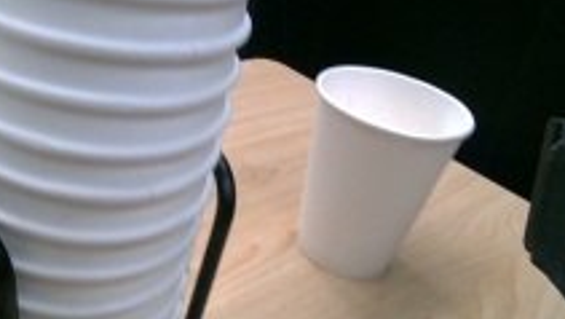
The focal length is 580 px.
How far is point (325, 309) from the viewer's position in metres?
0.34

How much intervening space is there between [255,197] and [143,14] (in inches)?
11.84

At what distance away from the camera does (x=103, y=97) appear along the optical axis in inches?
5.36

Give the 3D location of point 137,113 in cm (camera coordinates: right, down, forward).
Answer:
(-3.6, -1.1, 14.1)

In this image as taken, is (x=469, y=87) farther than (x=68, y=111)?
Yes

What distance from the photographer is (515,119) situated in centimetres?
126.3

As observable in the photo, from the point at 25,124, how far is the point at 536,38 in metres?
1.20

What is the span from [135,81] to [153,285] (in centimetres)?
7.5

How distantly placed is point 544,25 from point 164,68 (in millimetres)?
1175

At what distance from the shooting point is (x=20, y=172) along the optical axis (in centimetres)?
14.4

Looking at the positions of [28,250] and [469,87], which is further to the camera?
[469,87]

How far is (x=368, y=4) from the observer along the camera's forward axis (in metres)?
1.45

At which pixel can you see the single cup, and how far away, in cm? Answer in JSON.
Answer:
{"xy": [373, 170], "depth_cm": 32.5}

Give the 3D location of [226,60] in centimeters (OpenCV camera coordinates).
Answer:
(-1.6, -2.7, 15.9)

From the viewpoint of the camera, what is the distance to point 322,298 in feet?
1.15

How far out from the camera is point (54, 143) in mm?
139

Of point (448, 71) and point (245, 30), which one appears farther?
point (448, 71)

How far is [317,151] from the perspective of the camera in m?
0.35
